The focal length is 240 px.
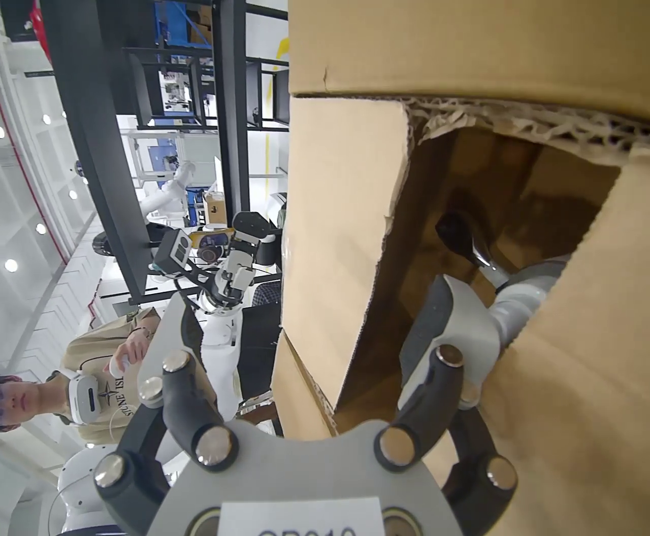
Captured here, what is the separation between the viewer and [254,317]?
108.4 centimetres

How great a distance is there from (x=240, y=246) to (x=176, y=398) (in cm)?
34.0

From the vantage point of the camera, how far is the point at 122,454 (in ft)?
0.210

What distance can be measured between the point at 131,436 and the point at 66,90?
2.082 feet

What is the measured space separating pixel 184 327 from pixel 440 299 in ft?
0.315

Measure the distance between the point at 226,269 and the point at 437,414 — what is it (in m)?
0.352

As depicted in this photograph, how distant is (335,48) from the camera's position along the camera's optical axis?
0.104 meters

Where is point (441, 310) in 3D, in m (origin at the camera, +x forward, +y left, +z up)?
(0.084, -0.042, -0.015)

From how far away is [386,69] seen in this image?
0.278 feet

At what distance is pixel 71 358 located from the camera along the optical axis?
0.745 m

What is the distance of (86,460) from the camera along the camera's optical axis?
415 millimetres

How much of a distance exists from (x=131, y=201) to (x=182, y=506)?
2.866 ft

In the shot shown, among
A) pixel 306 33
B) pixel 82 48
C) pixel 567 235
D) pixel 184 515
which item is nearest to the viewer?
pixel 184 515

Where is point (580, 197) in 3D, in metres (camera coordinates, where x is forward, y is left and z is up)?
(0.152, -0.174, 0.047)

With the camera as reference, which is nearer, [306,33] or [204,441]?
[204,441]

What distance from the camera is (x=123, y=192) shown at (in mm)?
639

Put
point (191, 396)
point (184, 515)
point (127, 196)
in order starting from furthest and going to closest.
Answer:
point (127, 196), point (191, 396), point (184, 515)

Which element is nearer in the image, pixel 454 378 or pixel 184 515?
pixel 184 515

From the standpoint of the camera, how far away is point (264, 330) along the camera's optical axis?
42.01 inches

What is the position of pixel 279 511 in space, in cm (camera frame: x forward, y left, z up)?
(4.7, 0.8, -4.8)

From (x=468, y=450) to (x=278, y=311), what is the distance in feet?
3.559

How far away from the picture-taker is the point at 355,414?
0.210 metres
